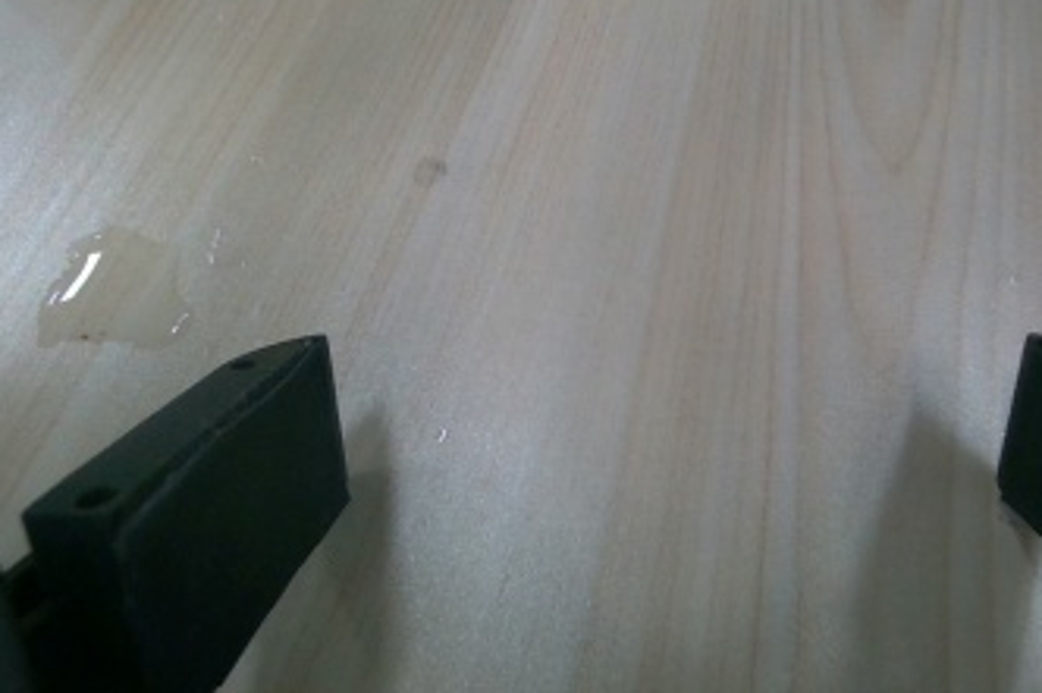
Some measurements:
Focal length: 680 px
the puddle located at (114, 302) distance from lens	10.9 cm
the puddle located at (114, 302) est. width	2.1 cm
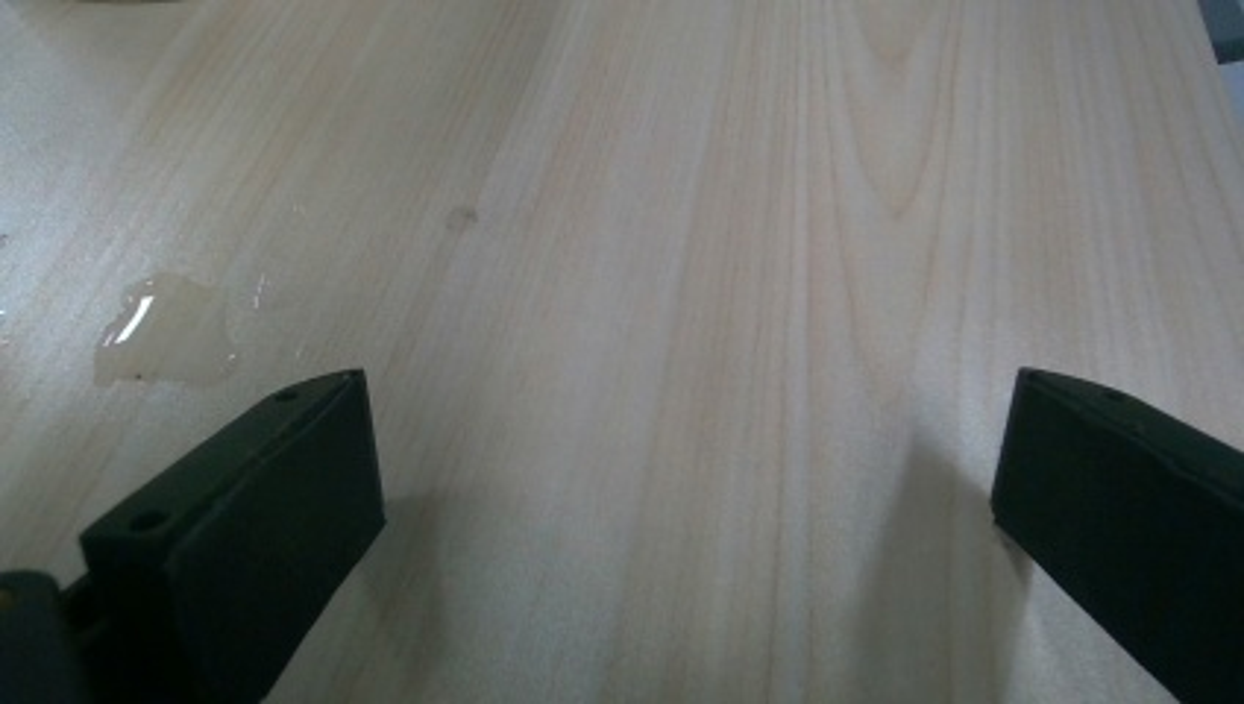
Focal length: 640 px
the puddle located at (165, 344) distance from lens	10.8 cm
